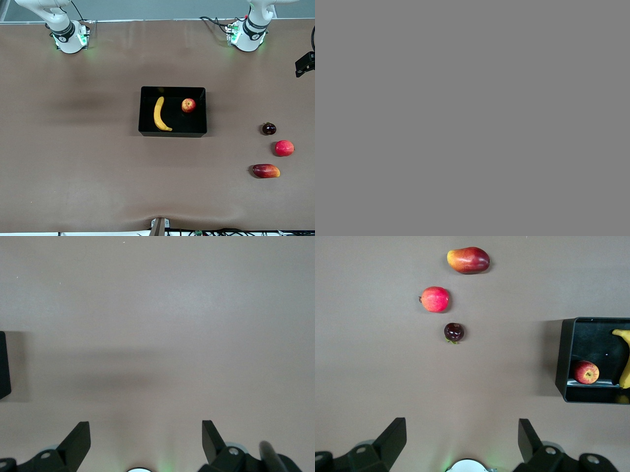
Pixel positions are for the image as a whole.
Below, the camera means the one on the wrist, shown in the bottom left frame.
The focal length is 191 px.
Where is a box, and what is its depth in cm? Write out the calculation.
Pixel: (3, 366)
Endpoints: (5, 334), (5, 396)
Size in pixels = 396 − 334 = 62 px
Physical size ≈ 21.2 cm
Depth = focal length × physical size / size in pixels = 191 × 21.2 / 62 = 65.3 cm
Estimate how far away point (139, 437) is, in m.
0.696
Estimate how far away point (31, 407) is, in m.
0.689
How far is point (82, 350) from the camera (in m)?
0.646
